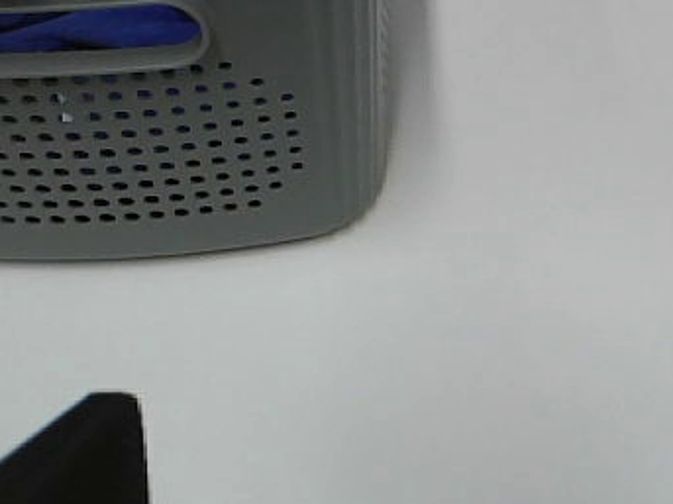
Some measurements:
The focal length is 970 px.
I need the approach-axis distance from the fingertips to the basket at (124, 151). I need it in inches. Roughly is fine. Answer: 10 inches.
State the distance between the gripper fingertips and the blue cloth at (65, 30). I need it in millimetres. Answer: 260 millimetres.
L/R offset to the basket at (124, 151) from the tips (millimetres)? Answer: Left by 116 millimetres.
